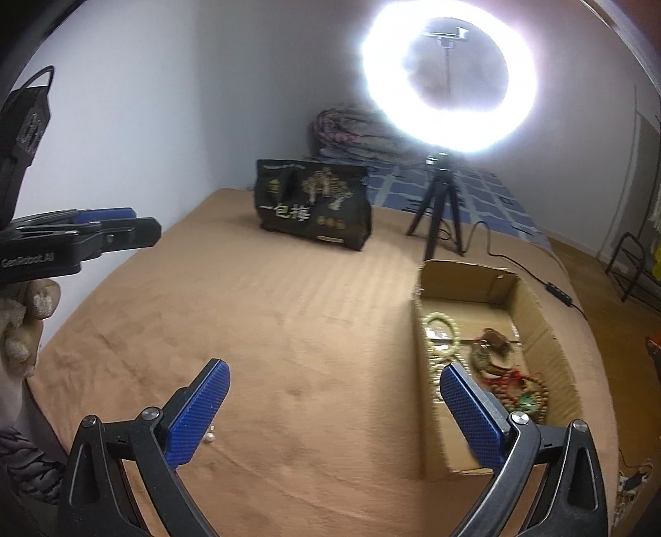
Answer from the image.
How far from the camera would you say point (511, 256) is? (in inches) 18.3 in
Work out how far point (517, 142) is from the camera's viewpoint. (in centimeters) 107.6 cm
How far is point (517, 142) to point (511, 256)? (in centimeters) 127.3 cm
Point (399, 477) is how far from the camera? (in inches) 7.0 in
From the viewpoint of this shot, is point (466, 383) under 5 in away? yes
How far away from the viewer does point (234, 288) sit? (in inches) 14.8 in
